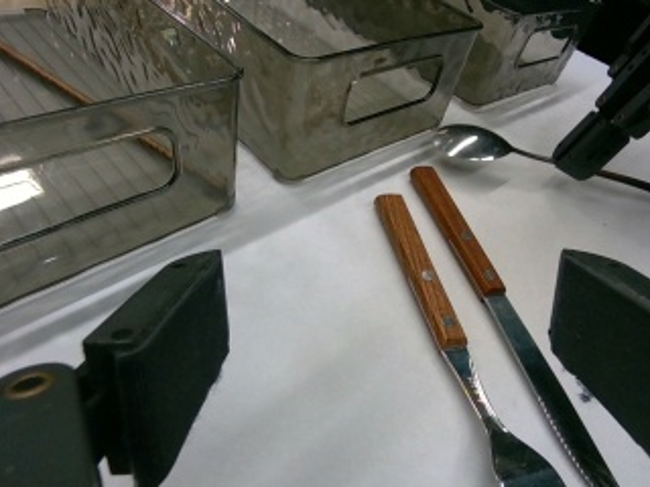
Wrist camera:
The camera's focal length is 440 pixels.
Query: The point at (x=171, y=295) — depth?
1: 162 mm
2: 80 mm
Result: 2
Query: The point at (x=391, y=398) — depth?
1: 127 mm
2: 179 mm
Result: 2
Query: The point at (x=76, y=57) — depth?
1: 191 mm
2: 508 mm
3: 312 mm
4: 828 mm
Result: 3
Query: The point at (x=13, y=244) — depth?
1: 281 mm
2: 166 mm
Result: 2
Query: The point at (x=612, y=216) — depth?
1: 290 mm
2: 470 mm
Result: 1
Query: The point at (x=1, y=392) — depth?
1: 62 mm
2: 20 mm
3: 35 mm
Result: 1
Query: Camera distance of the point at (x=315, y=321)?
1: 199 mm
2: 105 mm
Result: 1
